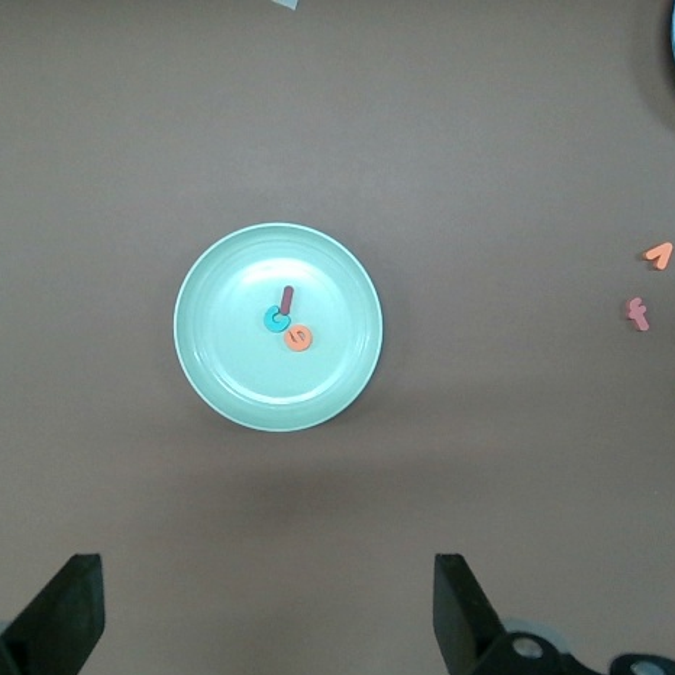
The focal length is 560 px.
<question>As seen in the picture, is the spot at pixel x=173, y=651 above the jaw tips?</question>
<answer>no</answer>
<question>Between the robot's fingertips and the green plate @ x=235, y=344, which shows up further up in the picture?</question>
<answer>the green plate @ x=235, y=344</answer>
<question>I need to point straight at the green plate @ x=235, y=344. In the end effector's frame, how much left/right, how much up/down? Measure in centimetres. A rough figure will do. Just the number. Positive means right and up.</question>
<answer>-6, 4</answer>
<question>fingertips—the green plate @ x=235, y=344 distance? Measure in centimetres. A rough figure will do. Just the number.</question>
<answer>39</answer>
